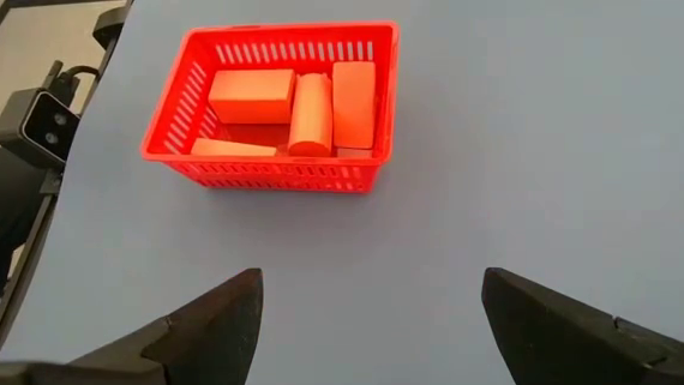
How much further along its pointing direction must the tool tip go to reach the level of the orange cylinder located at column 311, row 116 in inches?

6.5 inches.

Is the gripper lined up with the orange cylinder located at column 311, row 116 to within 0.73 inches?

No.

